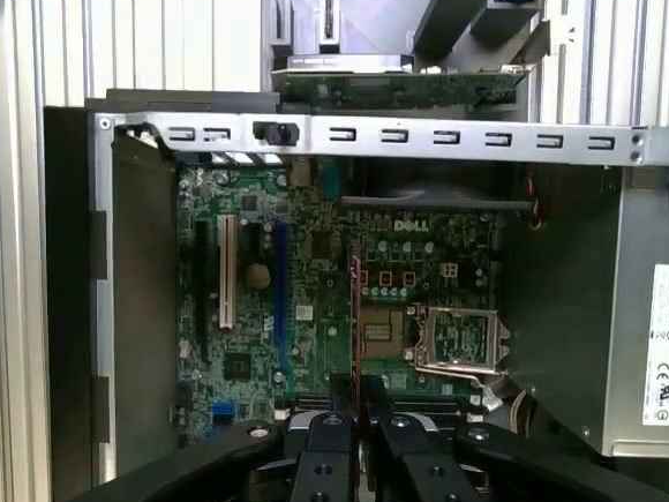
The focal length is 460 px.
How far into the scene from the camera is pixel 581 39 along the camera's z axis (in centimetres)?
36.2

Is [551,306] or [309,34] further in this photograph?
[309,34]

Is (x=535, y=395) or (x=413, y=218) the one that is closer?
(x=535, y=395)

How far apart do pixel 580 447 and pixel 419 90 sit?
1.041 ft

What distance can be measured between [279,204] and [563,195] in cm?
19.6

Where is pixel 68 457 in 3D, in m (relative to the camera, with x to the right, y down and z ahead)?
(-0.123, 0.096, 0.204)

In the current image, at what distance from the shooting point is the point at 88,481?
0.205 m

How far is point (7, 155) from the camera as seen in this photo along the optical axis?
35.9cm

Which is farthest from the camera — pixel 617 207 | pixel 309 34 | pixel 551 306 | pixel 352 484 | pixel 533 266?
pixel 309 34

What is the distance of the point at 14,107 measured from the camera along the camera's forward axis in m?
0.357

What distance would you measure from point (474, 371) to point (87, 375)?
256 millimetres

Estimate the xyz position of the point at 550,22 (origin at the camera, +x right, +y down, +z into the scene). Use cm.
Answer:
(11.2, -11.8, 24.0)

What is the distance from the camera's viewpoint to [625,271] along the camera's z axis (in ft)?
0.707

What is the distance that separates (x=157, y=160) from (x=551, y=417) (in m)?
0.370

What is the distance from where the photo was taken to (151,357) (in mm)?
315

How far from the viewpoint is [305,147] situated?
0.196m

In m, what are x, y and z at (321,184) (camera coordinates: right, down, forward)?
(-0.010, -0.051, 0.352)

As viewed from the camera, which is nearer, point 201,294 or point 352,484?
point 352,484

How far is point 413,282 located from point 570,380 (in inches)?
5.14

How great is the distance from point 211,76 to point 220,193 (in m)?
0.092

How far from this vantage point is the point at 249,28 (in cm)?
35.7

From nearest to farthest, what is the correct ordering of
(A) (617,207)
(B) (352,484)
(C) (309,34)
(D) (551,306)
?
(B) (352,484), (A) (617,207), (D) (551,306), (C) (309,34)

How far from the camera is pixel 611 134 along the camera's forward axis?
0.643ft
